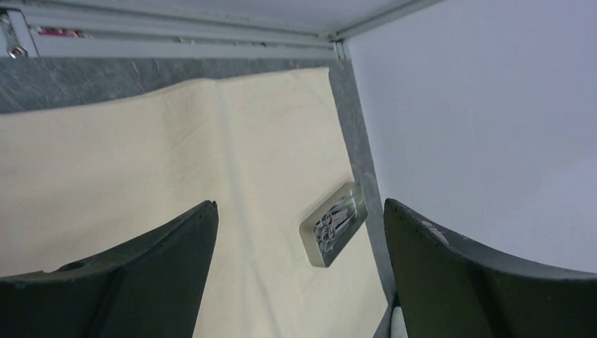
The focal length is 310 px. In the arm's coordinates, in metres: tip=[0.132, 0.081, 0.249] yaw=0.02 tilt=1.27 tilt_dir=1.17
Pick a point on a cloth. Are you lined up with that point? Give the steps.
Cloth: at (110, 165)
Going straight down, the gripper lands at: (105, 217)
Offset right in the image ~ 0.000 m
Offset up in the image ~ 0.052 m
Image right, in the arm's axes = (cos(yaw), sin(yaw)) = (cos(0.02), sin(0.02)) = (1.000, 0.020)
Image up, in the arm's axes = (-sin(yaw), cos(yaw)) = (-0.020, 1.000)
Move = offset right * image right + offset up * image up = 0.000 * (1.000, 0.020) + 0.052 * (-0.020, 1.000) = (-0.001, 0.052) m
New position = tip + move = (0.132, 0.081) + (-0.001, 0.052) = (0.131, 0.133) m
Length of the move = sqrt((-0.001)**2 + 0.052**2) = 0.052 m
Lined up (within 0.02 m)? 0.052 >= 0.02, so no
